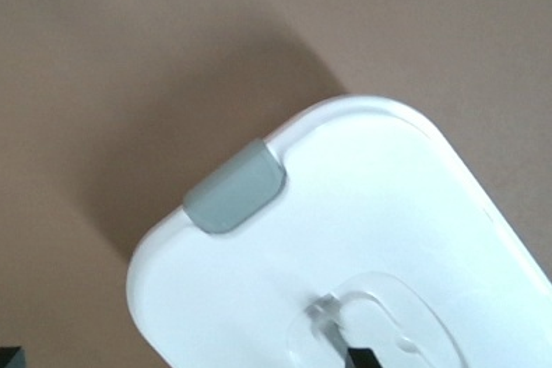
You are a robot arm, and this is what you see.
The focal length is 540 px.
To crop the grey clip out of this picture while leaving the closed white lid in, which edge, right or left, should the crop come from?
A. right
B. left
B.
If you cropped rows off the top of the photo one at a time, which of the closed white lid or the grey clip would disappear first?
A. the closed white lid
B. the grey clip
B.
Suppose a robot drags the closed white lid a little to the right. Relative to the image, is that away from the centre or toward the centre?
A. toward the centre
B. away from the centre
B.
